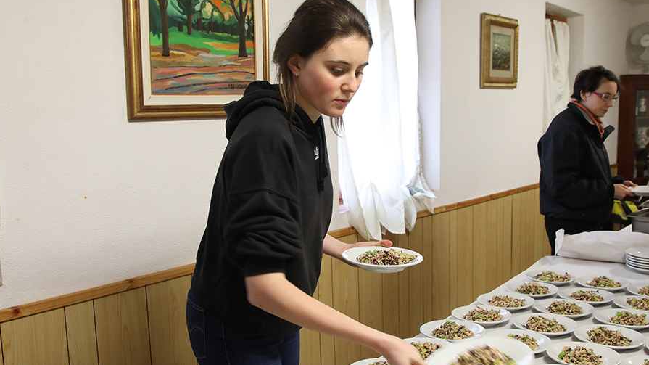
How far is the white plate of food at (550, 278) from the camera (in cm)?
235.4
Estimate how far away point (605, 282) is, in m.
2.27
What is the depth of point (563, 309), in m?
2.00
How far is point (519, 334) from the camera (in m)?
1.70
